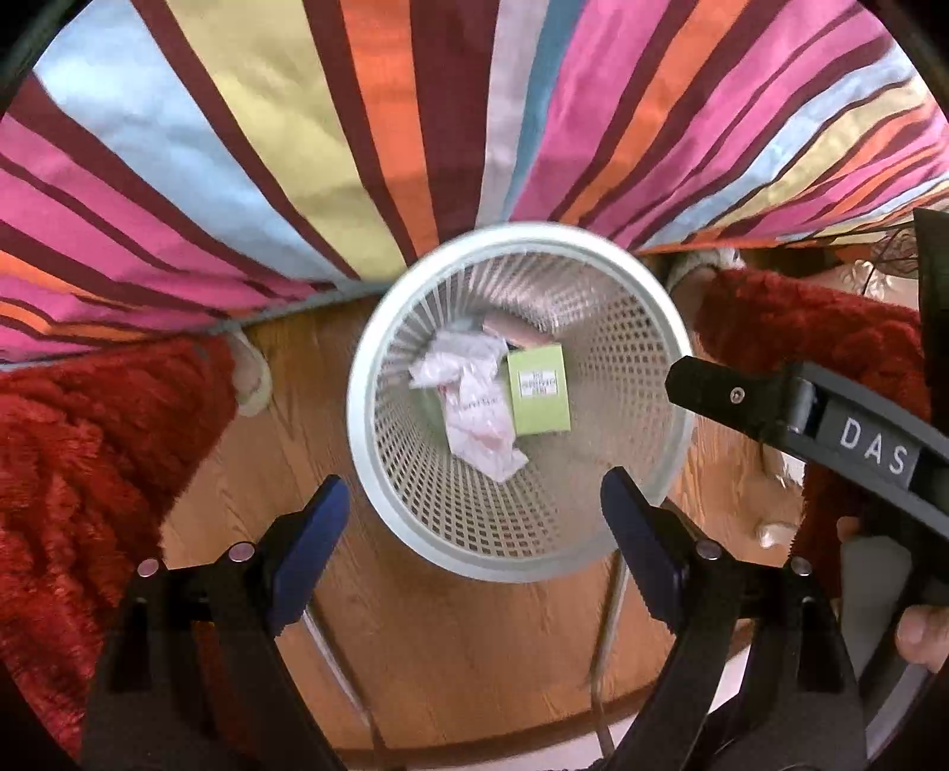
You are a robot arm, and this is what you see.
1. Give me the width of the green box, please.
55 mm
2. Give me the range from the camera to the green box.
347 mm
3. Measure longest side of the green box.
83 mm
